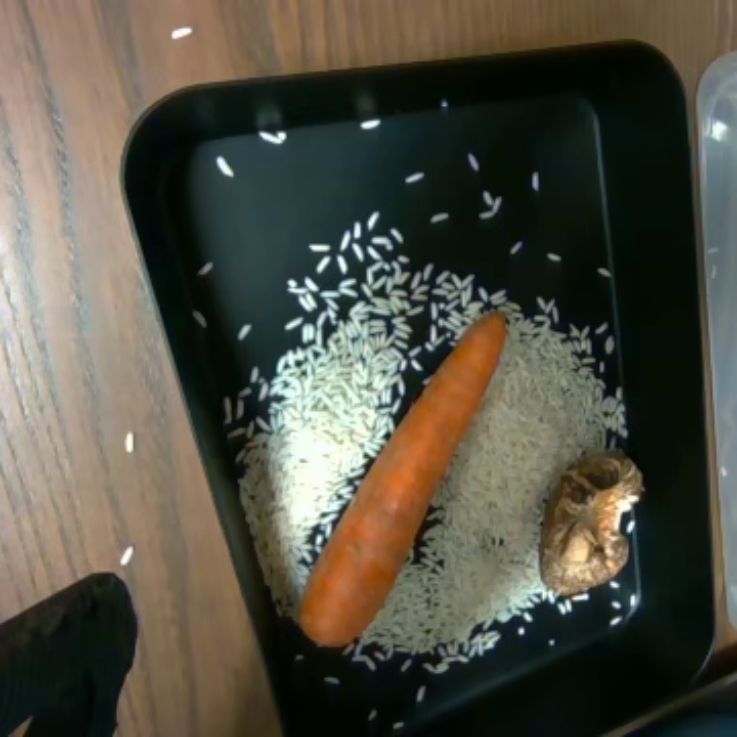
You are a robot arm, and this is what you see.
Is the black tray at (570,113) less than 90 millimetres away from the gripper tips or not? no
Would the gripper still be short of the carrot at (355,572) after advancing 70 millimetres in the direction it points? yes
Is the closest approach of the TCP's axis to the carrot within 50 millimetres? no
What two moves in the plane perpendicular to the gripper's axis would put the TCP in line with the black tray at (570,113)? right by 47 millimetres, then up by 48 millimetres
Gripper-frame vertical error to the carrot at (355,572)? down by 95 millimetres
